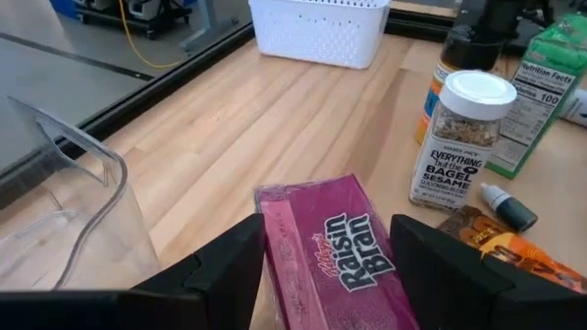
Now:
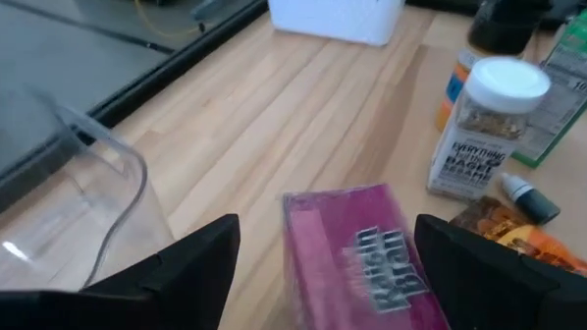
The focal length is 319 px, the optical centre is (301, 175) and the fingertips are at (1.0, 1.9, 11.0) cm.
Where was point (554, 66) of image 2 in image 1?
[520, 80]
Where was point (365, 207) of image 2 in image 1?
[334, 197]
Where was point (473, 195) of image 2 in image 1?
[454, 205]
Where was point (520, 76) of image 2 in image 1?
[489, 85]
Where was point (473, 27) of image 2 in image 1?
[445, 48]
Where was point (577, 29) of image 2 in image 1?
[538, 47]
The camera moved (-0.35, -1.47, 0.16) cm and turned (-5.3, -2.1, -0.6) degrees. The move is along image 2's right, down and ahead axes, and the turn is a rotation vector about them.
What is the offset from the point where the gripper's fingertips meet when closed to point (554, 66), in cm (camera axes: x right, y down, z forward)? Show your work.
Same point in image 1: (520, 80)
Lens distortion: small
With the camera's turn undone = (520, 80) rotated by (5.3, 2.1, 0.6) degrees = (547, 46)
Parallax in y = 46 - 66 = -20 px
Pixels from centre = 46 - 175 = -129 px
Depth = (focal length · move down - pixels from centre · move ahead) / parallax = (319 · (-1.47) - (-129) · 0.16) / (-20) = (-468.93 - (-20.64)) / (-20) = -448.29 / (-20) = 22.4 cm
Right of the camera ≈ 18.0 cm
Down from the camera ≈ -7.8 cm
From the fingertips = (right, down, depth) - fingertips = (18.0, -7.8, 22.4) - (1.0, 1.9, 11.0) = (17.0, -9.7, 11.4) cm
Is that point where the fingertips would close? no
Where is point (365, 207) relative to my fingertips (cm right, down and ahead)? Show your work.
Same point in image 1: (334, 197)
Lens distortion: small
With the camera's turn undone = (334, 197) rotated by (5.3, 2.1, 0.6) degrees = (346, 168)
Parallax in y = 168 - 207 = -39 px
Pixels from centre = 168 - 175 = -7 px
Depth = (focal length · move down - pixels from centre · move ahead) / parallax = (319 · (-1.47) - (-7) · 0.16) / (-39) = (-468.93 - (-1.12)) / (-39) = -467.81 / (-39) = 12.0 cm
Right of the camera = (x - centre x) · depth / focal length = (365 - 301) · 12.0 / 319 = 2.4 cm
Down from the camera = (y - centre y) · depth / focal length = (207 - 175) · 12.0 / 319 = 1.2 cm
From the fingertips = (right, down, depth) - fingertips = (2.4, 1.2, 12.0) - (1.0, 1.9, 11.0) = (1.4, -0.7, 1.0) cm
Is that point where the fingertips would close? maybe
